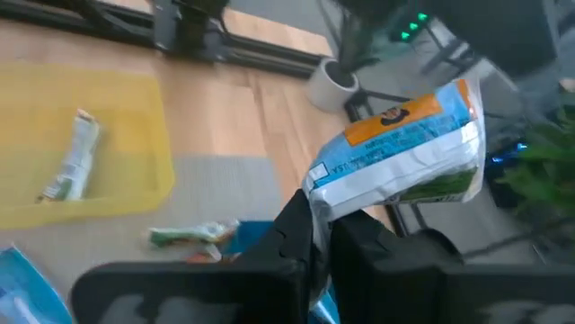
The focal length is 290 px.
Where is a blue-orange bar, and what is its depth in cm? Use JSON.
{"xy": [405, 154], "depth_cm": 8.2}
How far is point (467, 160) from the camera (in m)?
0.084
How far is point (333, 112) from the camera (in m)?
0.679
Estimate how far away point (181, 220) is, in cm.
39.5
